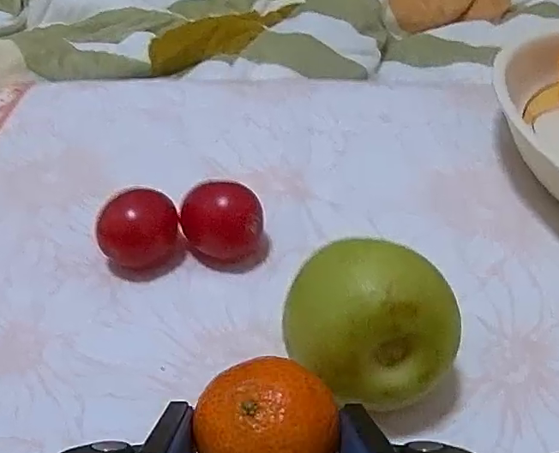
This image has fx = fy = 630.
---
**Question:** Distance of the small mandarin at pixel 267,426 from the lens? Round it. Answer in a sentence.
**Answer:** I'd say 5 inches.

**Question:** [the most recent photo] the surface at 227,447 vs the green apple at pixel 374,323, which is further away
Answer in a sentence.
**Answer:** The green apple at pixel 374,323 is more distant.

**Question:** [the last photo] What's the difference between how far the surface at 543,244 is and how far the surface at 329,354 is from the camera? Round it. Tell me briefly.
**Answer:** Around 3 inches, I think.

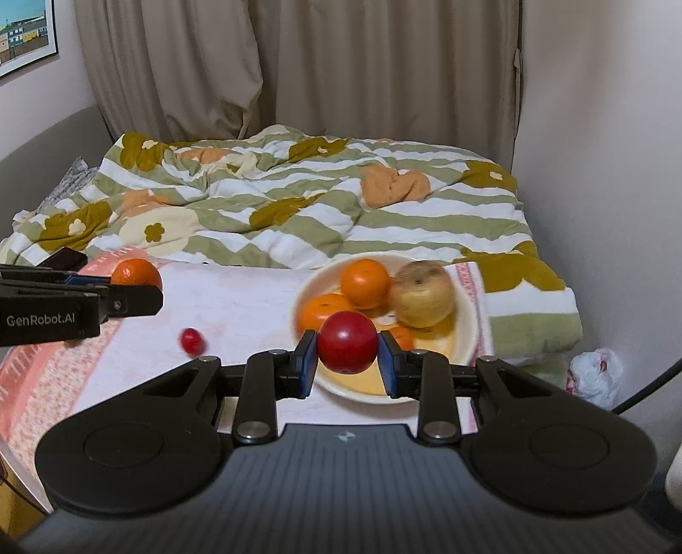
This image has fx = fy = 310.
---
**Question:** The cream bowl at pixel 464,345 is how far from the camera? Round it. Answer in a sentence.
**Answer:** That's 12 inches.

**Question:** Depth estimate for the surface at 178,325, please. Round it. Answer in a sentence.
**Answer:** It's roughly 14 inches from the lens.

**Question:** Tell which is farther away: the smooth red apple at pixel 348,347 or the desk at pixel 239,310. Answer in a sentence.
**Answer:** The desk is the more distant one.

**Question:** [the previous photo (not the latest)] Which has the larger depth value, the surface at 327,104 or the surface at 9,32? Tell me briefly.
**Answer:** The surface at 9,32.

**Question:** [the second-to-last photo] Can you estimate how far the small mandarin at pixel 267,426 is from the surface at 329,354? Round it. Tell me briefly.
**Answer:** Straight line: 2 inches.

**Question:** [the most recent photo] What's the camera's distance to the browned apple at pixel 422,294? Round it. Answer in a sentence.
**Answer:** It's roughly 12 inches from the lens.

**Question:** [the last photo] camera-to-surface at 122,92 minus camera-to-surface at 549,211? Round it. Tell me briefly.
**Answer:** Estimated 12 inches.

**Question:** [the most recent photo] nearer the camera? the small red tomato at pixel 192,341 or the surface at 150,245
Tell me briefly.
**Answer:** Closer: the small red tomato at pixel 192,341

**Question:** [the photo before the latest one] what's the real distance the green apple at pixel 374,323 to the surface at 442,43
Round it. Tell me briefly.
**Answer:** approx 28 inches

